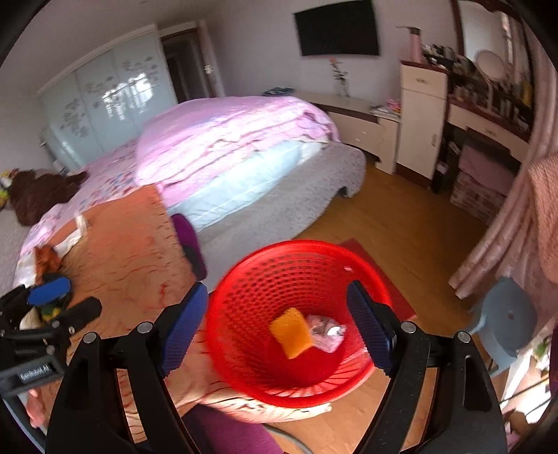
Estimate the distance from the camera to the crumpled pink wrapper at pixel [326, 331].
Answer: It's 317 mm away.
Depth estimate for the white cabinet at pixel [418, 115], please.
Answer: Roughly 898 mm from the viewpoint.
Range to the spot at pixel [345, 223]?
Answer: Depth: 1044 mm.
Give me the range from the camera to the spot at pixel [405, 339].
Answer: Somewhere near 62 mm.
